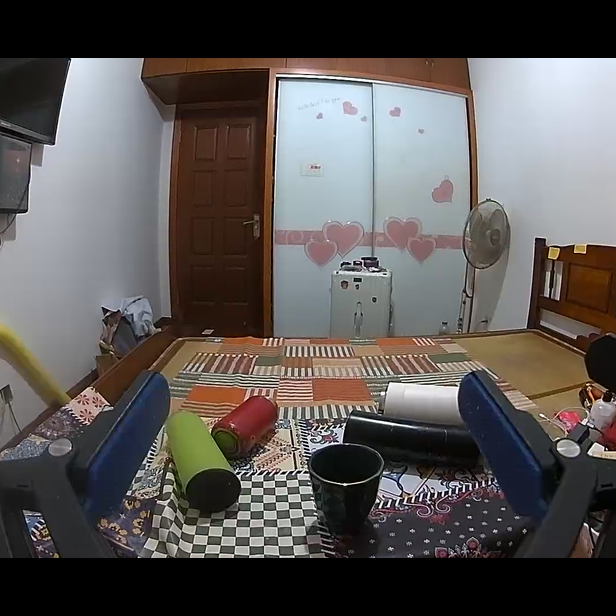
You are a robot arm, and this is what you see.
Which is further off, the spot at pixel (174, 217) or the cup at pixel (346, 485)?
spot at pixel (174, 217)
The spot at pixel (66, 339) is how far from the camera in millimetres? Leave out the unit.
1487
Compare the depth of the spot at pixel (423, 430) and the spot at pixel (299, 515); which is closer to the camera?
spot at pixel (299, 515)
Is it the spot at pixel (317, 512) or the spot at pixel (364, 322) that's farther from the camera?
spot at pixel (364, 322)
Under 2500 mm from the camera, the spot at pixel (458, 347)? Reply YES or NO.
YES
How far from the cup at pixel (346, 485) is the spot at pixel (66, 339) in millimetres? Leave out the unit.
1751
